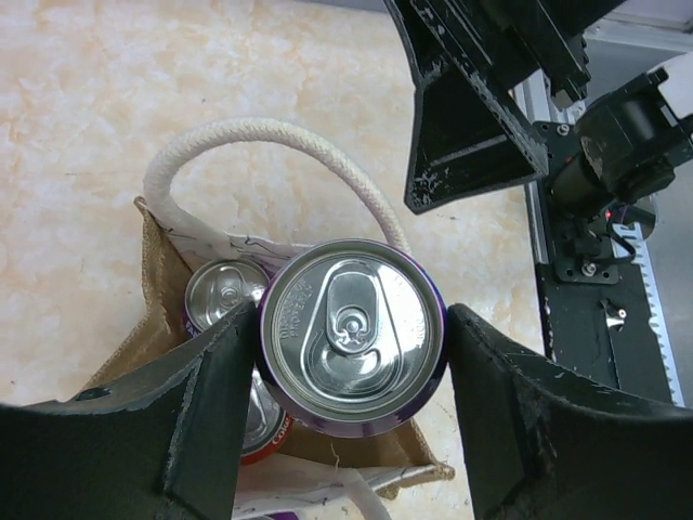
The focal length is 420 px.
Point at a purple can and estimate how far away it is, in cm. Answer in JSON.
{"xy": [352, 322], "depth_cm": 12.8}
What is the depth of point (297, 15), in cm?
51.6
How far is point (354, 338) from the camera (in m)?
0.127
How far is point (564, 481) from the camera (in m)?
0.065
